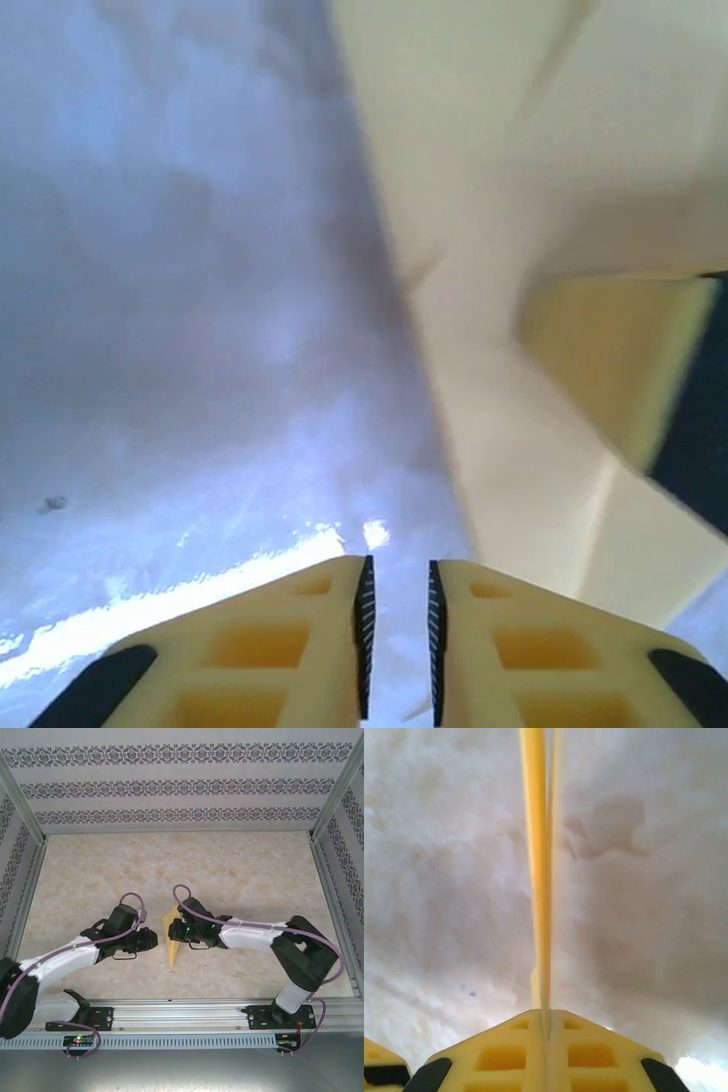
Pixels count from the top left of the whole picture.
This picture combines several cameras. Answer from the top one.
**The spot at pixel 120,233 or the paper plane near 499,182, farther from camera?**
The paper plane near 499,182 is further away.

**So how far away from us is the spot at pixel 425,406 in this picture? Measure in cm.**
The camera is 17.5 cm from the spot at pixel 425,406.

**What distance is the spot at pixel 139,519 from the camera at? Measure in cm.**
Somewhere near 13.4 cm.

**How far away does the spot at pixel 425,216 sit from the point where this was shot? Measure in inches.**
About 6.7 in.

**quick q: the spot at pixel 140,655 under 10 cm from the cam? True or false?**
True.

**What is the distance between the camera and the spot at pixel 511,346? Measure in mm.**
It's roughly 190 mm from the lens.

